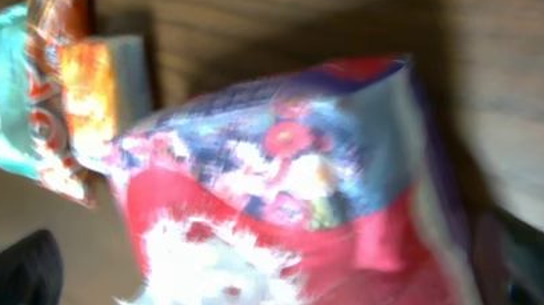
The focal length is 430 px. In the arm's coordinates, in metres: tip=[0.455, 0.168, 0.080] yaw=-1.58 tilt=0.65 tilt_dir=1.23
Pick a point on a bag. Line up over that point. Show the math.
Bag: pixel (298, 207)
Spot straight below the gripper: (319, 203)
Error right in the picture ≈ -0.007 m
Error up in the picture ≈ -0.003 m
Picture right, in the arm's axes = (cos(yaw), sin(yaw)) = (cos(-1.58), sin(-1.58)) = (-0.009, -1.000)
Picture up, in the arm's axes = (-sin(yaw), cos(yaw)) = (1.000, -0.009)
Move = error right × picture right + error up × picture up = -0.007 × (-0.009, -1.000) + (-0.003) × (1.000, -0.009) = (-0.003, 0.007) m
Goal = tip + move = (0.455, 0.168) + (-0.003, 0.007) = (0.452, 0.175) m
Distance to move = √((-0.003)² + 0.007²) = 0.008 m
Lined up to begin with (within 0.02 m)? 0.008 < 0.02, so yes
